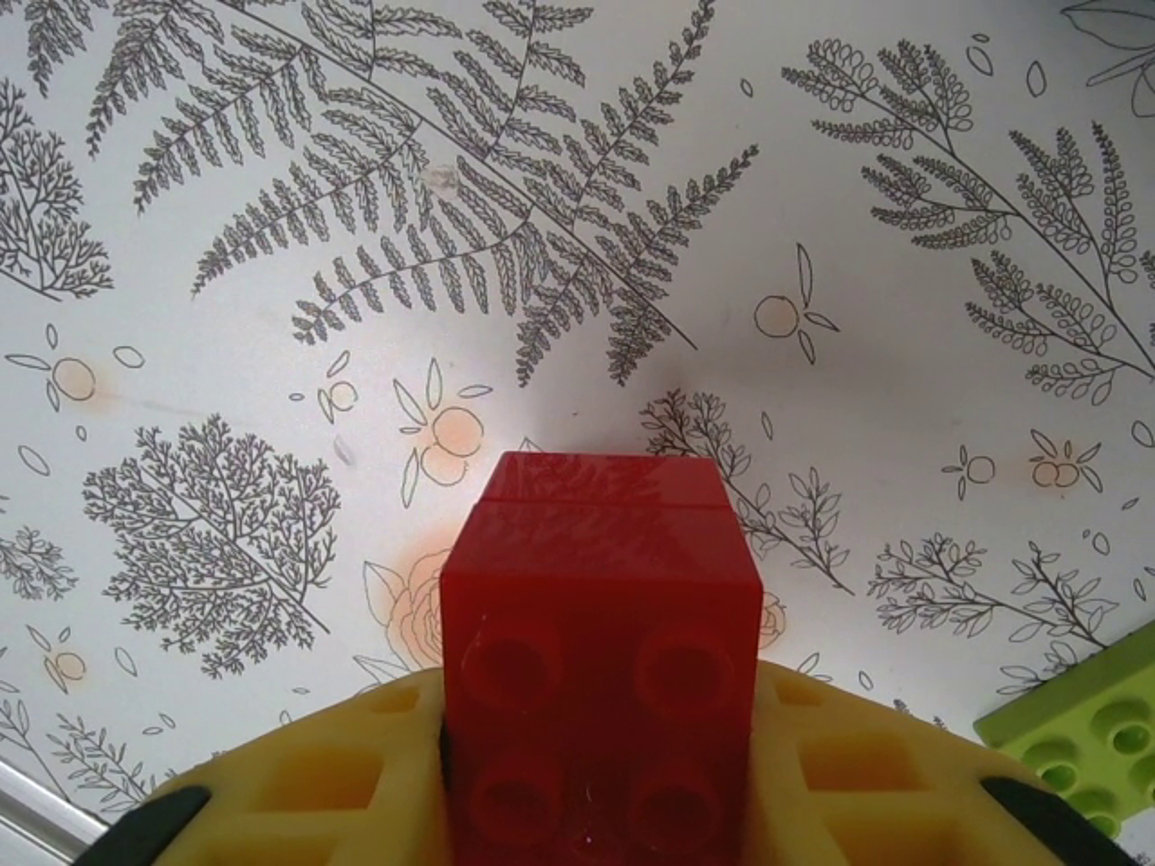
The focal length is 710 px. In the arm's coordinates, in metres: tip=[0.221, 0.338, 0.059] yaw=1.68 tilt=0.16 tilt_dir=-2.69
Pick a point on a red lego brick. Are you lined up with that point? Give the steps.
Red lego brick: at (580, 479)
Going straight down, the gripper lands at: (591, 700)
Error right in the image ≈ -0.002 m
Error up in the image ≈ 0.025 m
Image right, in the arm's axes = (cos(yaw), sin(yaw)) = (cos(1.68), sin(1.68)) = (-0.109, 0.994)
Image up, in the arm's axes = (-sin(yaw), cos(yaw)) = (-0.994, -0.109)
Move = error right × image right + error up × image up = -0.002 × (-0.109, 0.994) + 0.025 × (-0.994, -0.109) = (-0.025, -0.005) m
Goal = tip + move = (0.221, 0.338) + (-0.025, -0.005) = (0.196, 0.333) m
Distance to move = √((-0.025)² + (-0.005)²) = 0.025 m
Lined up (within 0.02 m)? 0.025 ≥ 0.02, so no
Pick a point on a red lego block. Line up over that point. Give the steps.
Red lego block: at (600, 623)
Going straight down, the gripper lands at: (591, 700)
Error right in the image ≈ 0.001 m
Error up in the image ≈ 0.019 m
Image right, in the arm's axes = (cos(yaw), sin(yaw)) = (cos(1.68), sin(1.68)) = (-0.109, 0.994)
Image up, in the arm's axes = (-sin(yaw), cos(yaw)) = (-0.994, -0.109)
Move = error right × image right + error up × image up = 0.001 × (-0.109, 0.994) + 0.019 × (-0.994, -0.109) = (-0.019, -0.001) m
Goal = tip + move = (0.221, 0.338) + (-0.019, -0.001) = (0.202, 0.337) m
Distance to move = √((-0.019)² + (-0.001)²) = 0.019 m
Lined up to begin with (within 0.02 m)? 0.019 < 0.02, so yes
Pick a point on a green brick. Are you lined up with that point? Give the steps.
Green brick: at (1080, 729)
Going straight down, the gripper lands at: (591, 700)
Error right in the image ≈ 0.099 m
Error up in the image ≈ -0.041 m
Image right, in the arm's axes = (cos(yaw), sin(yaw)) = (cos(1.68), sin(1.68)) = (-0.109, 0.994)
Image up, in the arm's axes = (-sin(yaw), cos(yaw)) = (-0.994, -0.109)
Move = error right × image right + error up × image up = 0.099 × (-0.109, 0.994) + (-0.041) × (-0.994, -0.109) = (0.030, 0.103) m
Goal = tip + move = (0.221, 0.338) + (0.030, 0.103) = (0.251, 0.441) m
Distance to move = √(0.030² + 0.103²) = 0.107 m
Lined up (within 0.02 m)? 0.107 ≥ 0.02, so no
